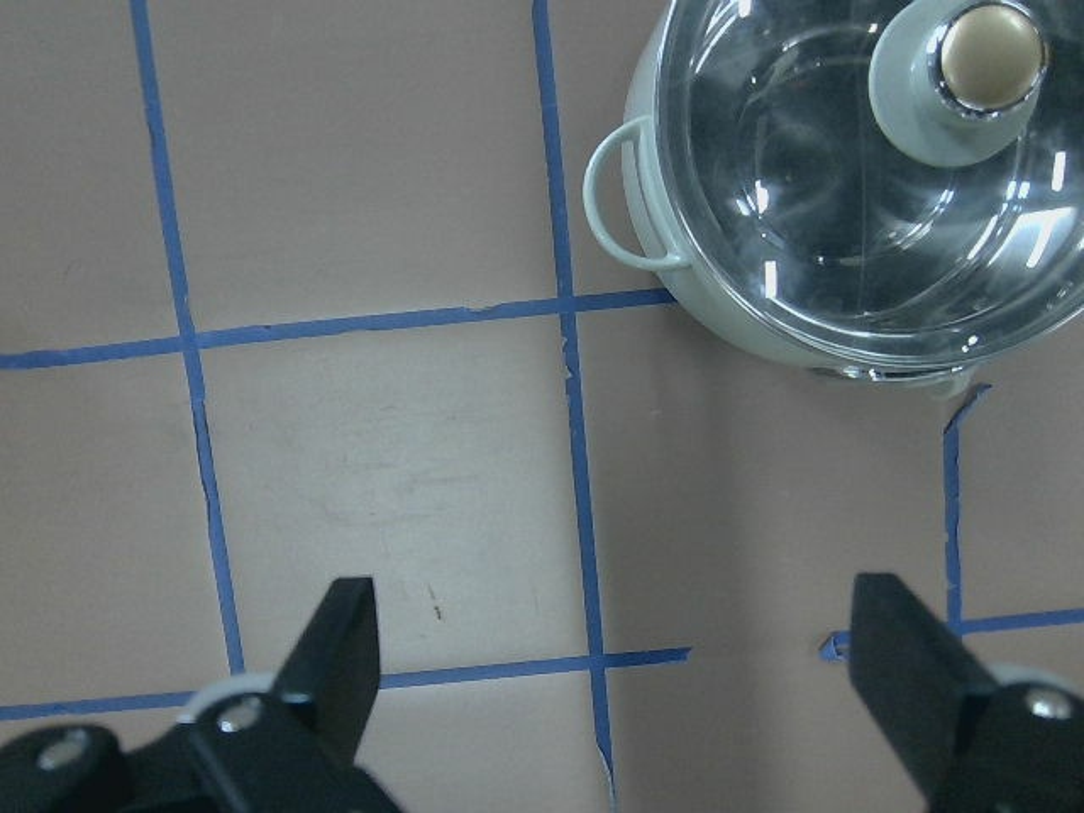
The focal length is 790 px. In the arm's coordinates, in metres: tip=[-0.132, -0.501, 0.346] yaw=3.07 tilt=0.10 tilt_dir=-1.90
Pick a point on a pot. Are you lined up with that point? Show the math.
Pot: at (852, 176)
Where the gripper would land: (572, 407)
Gap right in the picture ≈ 0.143 m
Gap up in the picture ≈ 0.127 m
Picture right, in the arm's axes = (cos(yaw), sin(yaw)) = (cos(3.07), sin(3.07)) = (-0.997, 0.072)
Picture up, in the arm's axes = (-sin(yaw), cos(yaw)) = (-0.072, -0.997)
Move = gap right * picture right + gap up * picture up = 0.143 * (-0.997, 0.072) + 0.127 * (-0.072, -0.997) = (-0.152, -0.116) m
New position = tip + move = (-0.132, -0.501) + (-0.152, -0.116) = (-0.284, -0.617) m
Distance to move = sqrt((-0.152)^2 + (-0.116)^2) = 0.191 m
Lined up (within 0.02 m)? 0.191 >= 0.02, so no
